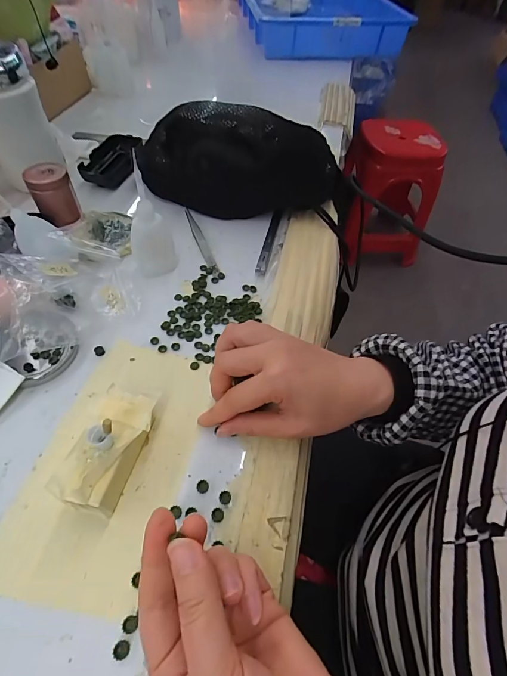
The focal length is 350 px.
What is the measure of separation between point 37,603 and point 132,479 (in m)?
0.085

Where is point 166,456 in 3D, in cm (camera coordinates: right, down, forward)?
(-6.8, 9.2, 27.4)

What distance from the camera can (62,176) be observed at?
1.273ft

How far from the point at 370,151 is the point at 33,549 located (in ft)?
4.744

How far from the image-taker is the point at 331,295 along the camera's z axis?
1.315 ft

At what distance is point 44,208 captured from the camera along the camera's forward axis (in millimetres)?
402

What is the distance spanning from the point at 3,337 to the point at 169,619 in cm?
26.7

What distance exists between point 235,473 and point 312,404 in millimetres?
83

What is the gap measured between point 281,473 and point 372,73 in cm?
266.1

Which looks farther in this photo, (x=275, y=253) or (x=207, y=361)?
(x=275, y=253)

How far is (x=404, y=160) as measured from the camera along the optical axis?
50.98 inches

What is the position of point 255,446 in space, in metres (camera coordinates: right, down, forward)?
(0.002, 0.087, 0.282)

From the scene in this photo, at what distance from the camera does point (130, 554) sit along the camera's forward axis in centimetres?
23.4

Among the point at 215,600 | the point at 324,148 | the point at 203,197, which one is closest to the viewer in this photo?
the point at 215,600

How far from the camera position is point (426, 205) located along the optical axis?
55.55 inches

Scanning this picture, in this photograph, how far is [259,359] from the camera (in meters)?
0.259

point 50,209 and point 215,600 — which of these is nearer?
point 215,600

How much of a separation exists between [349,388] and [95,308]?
0.840 ft

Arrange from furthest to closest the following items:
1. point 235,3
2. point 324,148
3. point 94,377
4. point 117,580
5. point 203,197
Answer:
1. point 235,3
2. point 203,197
3. point 324,148
4. point 94,377
5. point 117,580

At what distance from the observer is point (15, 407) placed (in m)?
0.289

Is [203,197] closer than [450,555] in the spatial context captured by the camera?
No

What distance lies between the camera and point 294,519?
0.256 meters

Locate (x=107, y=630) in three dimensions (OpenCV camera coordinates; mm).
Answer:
(-88, 175, 210)
